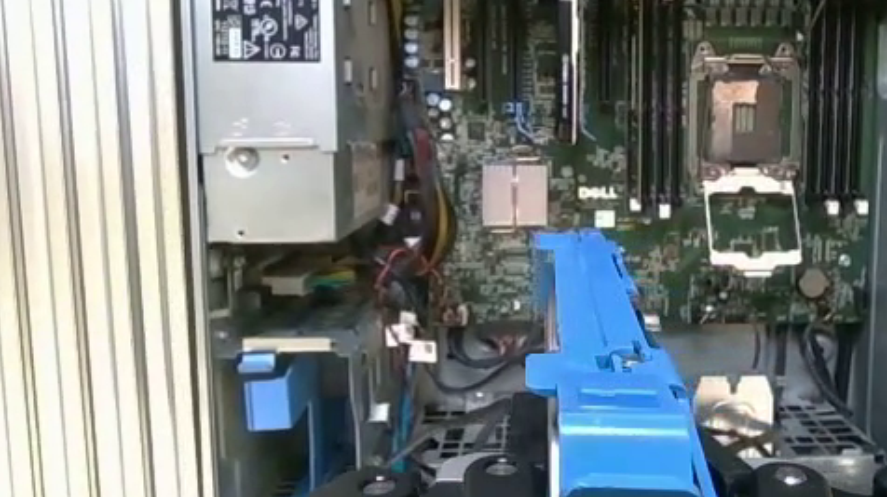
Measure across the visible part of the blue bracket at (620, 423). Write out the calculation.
Actual size ≈ 2.2 cm
Endpoints: (557, 435), (691, 411)
Size in pixels = √((691 − 557)² + (435 − 411)²) = 136 px
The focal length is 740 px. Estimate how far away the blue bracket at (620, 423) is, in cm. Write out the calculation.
Depth = focal length × actual size / size in pixels = 740 × 2.2 / 136 = 12.0 cm
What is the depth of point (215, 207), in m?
0.357
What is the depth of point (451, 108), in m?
0.498
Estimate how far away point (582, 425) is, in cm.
11.4
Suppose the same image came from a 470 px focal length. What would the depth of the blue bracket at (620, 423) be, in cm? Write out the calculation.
Depth = focal length × actual size / size in pixels = 470 × 2.2 / 136 = 7.6 cm
